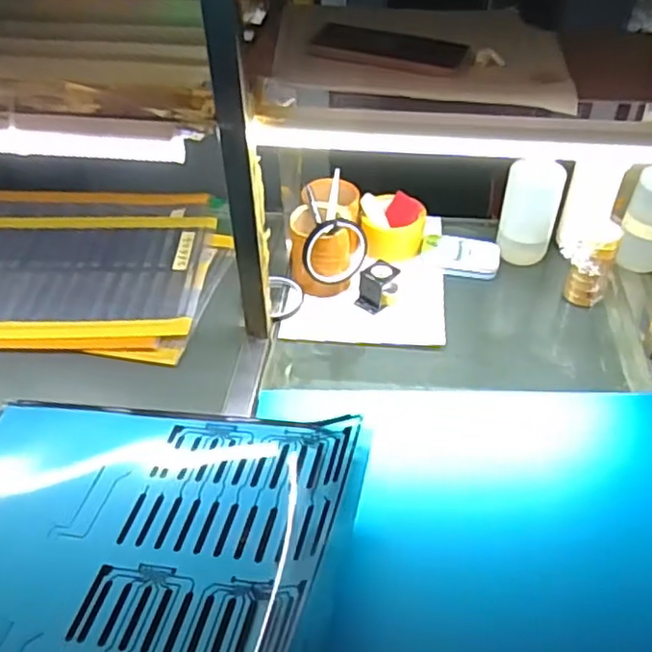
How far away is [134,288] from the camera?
92.1cm

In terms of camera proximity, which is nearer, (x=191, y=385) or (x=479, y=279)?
(x=191, y=385)

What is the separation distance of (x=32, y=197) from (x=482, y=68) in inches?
30.63

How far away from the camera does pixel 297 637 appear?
1.569 feet

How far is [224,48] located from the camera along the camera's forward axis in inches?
23.30

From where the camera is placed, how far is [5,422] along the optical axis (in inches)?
28.58

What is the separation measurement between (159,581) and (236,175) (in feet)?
1.300

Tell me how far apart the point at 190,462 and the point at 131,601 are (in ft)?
0.471

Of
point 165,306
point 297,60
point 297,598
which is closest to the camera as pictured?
point 297,598

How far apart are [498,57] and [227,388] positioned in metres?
0.482

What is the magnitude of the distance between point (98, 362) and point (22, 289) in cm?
20.2

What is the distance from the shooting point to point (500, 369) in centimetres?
80.6

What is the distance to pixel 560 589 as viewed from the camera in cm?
67.4

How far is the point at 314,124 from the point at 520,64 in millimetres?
226

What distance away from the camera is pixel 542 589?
679 mm

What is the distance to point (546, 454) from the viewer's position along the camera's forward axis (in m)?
0.718

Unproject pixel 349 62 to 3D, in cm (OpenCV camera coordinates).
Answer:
(2.6, -28.7, 70.1)

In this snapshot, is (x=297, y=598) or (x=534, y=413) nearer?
(x=297, y=598)

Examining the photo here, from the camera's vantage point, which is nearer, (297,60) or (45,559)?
(45,559)

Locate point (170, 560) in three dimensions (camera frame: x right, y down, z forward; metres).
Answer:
(-0.135, 0.204, 0.564)

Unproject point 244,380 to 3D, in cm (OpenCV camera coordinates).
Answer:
(-9.9, 6.7, 79.2)

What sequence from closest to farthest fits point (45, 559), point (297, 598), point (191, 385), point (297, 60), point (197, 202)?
point (297, 598) < point (45, 559) < point (297, 60) < point (191, 385) < point (197, 202)

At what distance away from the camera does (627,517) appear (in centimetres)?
66.9
